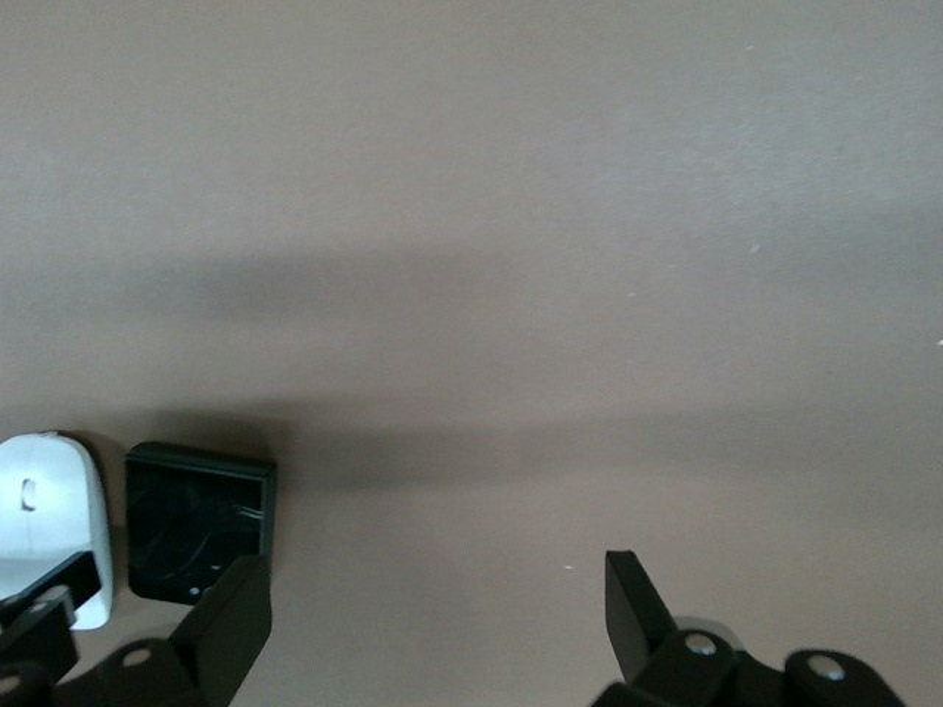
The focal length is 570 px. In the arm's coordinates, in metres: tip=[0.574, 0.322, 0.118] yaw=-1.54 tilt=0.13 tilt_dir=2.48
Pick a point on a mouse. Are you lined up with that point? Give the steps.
Mouse: pixel (53, 516)
Spot straight below the gripper: (470, 426)
Gap right in the image ≈ -0.207 m
Gap up in the image ≈ -0.042 m
Image right, in the arm's axes = (cos(yaw), sin(yaw)) = (cos(-1.54), sin(-1.54)) = (0.031, -1.000)
Image up, in the arm's axes = (-sin(yaw), cos(yaw)) = (1.000, 0.031)
Move = gap right * image right + gap up * image up = -0.207 * (0.031, -1.000) + (-0.042) * (1.000, 0.031) = (-0.048, 0.206) m
Target = tip + move = (0.574, 0.322) + (-0.048, 0.206) = (0.526, 0.528) m
Length of the move = sqrt((-0.048)^2 + 0.206^2) = 0.212 m
Lined up (within 0.02 m)? 0.212 >= 0.02, so no
